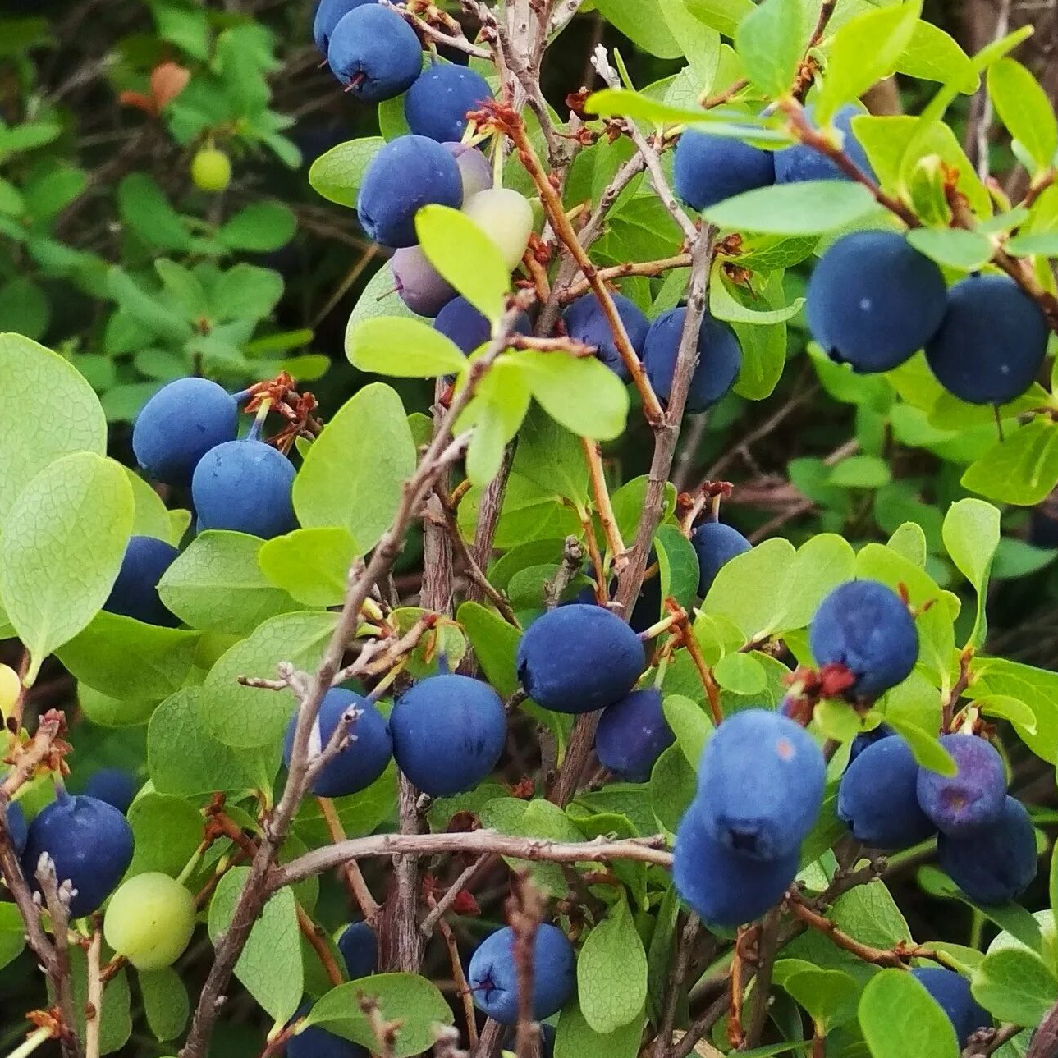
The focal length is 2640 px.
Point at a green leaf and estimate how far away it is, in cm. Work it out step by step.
Pixel: (61, 548)
Edges: (29, 678), (94, 454)
Size in pixels = sqrt((94 - 29)^2 + (678 - 454)^2) = 233 px
Real size: about 1.8 cm
Distance from the camera = focal length * real size / size in pixels = 2640 * 1.8 / 233 = 20.4 cm
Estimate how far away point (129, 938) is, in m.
0.219
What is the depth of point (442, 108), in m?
0.241
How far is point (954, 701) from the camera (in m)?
0.214
